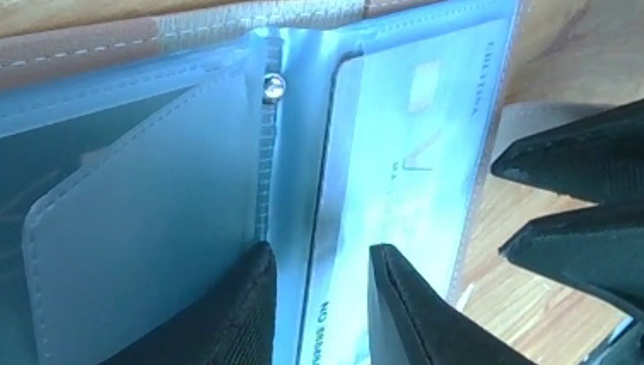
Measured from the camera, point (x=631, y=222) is 159 mm away.
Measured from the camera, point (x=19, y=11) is 99 mm away.
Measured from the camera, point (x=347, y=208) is 155 mm away.
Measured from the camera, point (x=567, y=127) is 182 mm away.
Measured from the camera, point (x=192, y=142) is 119 mm away.
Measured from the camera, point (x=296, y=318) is 160 mm away.
